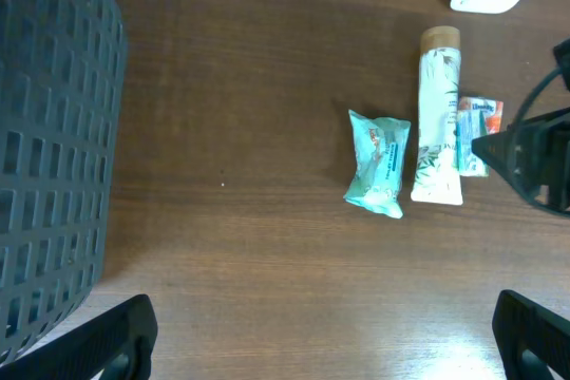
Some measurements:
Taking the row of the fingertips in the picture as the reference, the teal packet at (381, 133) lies above it.
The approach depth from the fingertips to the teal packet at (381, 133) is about 309 mm.
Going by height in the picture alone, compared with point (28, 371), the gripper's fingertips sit higher.
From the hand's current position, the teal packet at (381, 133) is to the right.
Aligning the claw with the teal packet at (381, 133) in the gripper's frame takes 61 mm to the right and 42 mm down.
